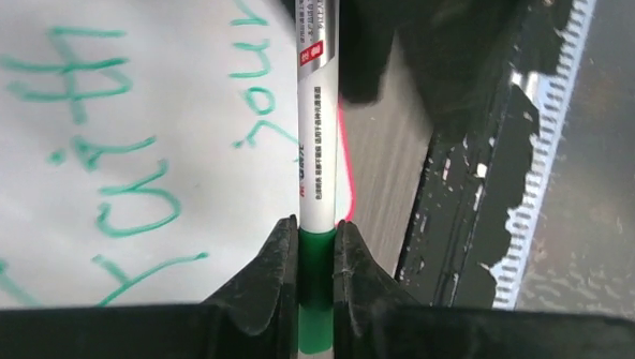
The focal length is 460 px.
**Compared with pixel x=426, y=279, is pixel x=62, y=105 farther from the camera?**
No.

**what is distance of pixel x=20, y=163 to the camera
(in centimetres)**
18.4

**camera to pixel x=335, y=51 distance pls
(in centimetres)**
11.2

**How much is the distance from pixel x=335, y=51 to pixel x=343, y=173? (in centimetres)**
29.4

